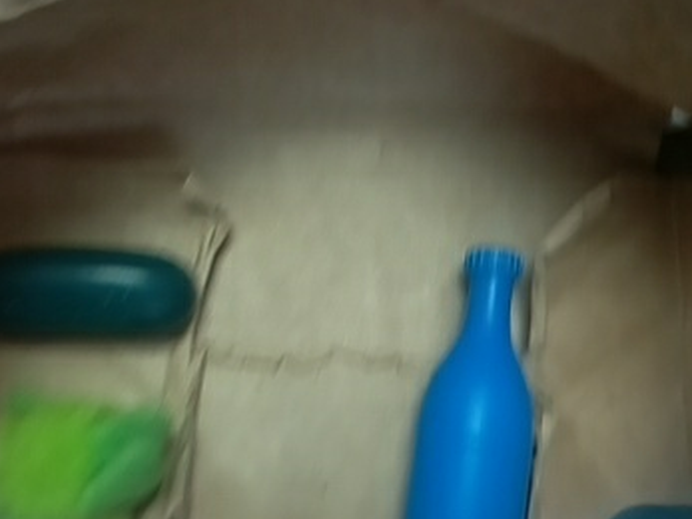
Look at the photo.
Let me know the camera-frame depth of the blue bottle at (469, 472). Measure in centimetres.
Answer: It's roughly 17 centimetres from the lens.
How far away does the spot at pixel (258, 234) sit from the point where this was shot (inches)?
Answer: Looks like 8 inches.
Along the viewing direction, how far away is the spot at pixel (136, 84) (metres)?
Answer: About 0.20 metres.
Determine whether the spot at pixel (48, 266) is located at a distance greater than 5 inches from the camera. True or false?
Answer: True
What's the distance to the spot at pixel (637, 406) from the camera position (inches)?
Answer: Close to 8 inches.
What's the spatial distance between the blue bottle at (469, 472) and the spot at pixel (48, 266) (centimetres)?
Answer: They're about 13 centimetres apart.
